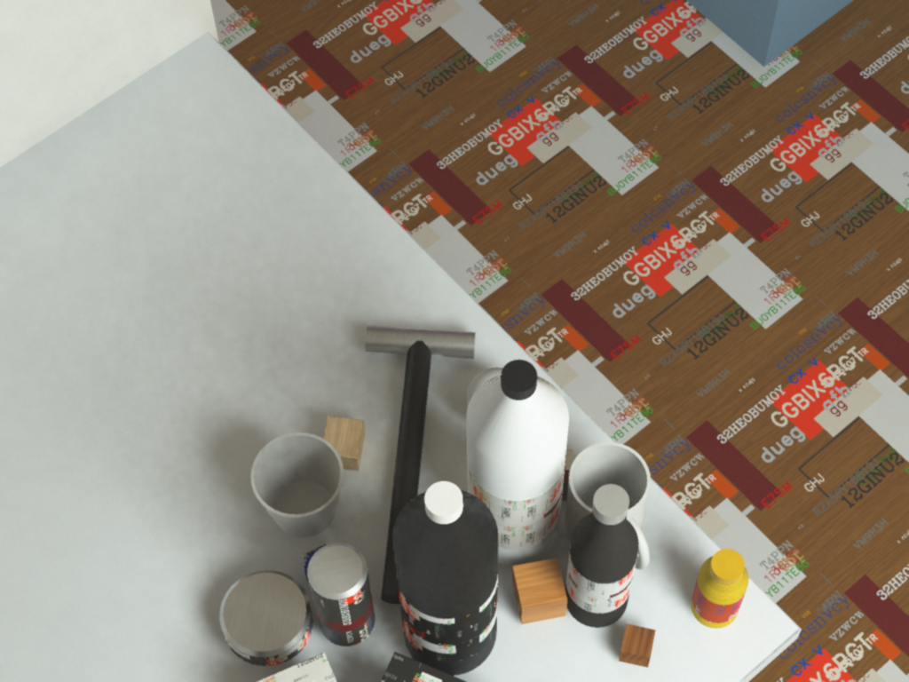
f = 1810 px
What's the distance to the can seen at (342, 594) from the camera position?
1.6m

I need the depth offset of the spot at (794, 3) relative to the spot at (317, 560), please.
1.2m

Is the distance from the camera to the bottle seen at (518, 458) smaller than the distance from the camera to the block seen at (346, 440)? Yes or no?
Yes

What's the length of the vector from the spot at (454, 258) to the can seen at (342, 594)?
1.2m

